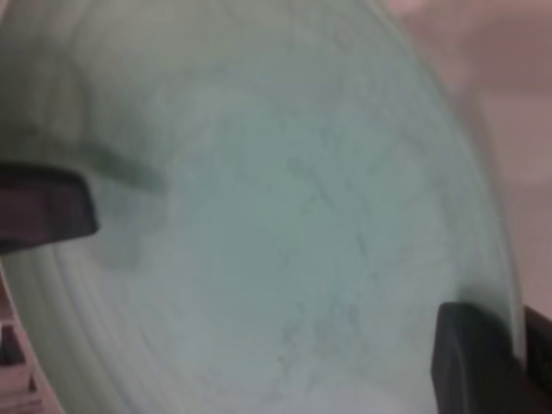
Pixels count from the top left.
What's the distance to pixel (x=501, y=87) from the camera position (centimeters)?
19.9
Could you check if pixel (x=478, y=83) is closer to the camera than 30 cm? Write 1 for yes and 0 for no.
1
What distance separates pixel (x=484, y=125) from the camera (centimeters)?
20.4
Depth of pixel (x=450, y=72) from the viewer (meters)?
0.216
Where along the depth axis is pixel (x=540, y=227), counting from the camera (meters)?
0.188
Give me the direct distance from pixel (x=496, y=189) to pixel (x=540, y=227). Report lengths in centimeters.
2.1
